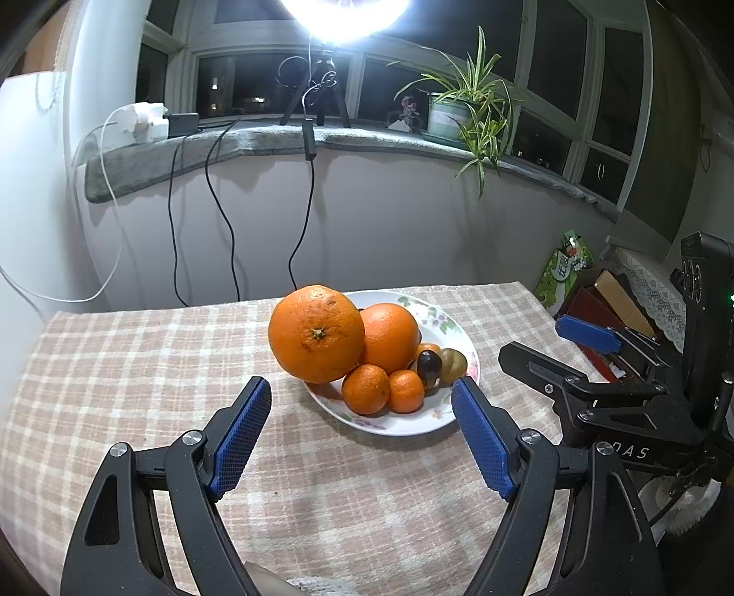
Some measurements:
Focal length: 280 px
Prompt: Approaching the largest orange @ column 317, row 328 to sweep it over to the green packet @ column 564, row 266: come at it from the left or right, in camera terms?
Response: left

Prompt: The gripper is over the largest orange @ column 317, row 328 and must go to the green packet @ column 564, row 266. Which way across the image should it move, right or left?
Response: right

Prompt: Leaving out the nearer of the largest orange @ column 317, row 328 and the green packet @ column 564, row 266 to the camera, is the largest orange @ column 317, row 328 the one left?
Response: no

Prompt: With depth measured from the camera, does `depth(the green packet @ column 564, row 266) > depth(the largest orange @ column 317, row 328)` hold?
Response: yes

